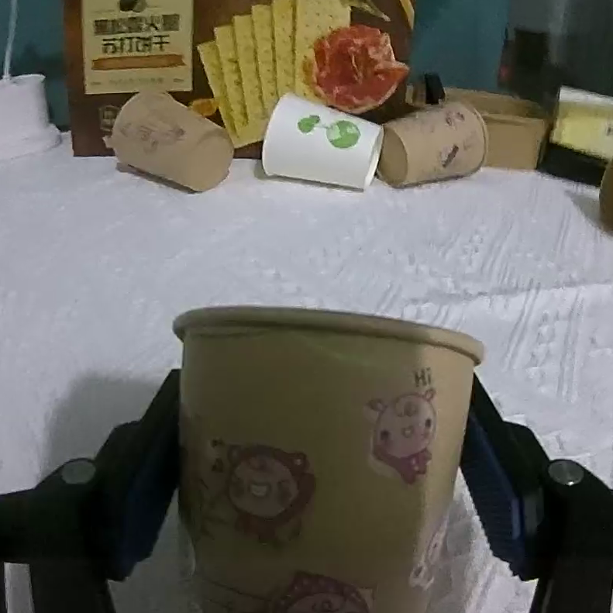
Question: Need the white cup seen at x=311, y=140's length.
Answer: 8.9 centimeters.

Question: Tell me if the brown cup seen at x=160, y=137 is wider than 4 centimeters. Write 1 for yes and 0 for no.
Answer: 1

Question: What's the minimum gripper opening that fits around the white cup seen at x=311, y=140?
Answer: 5.9 centimeters.

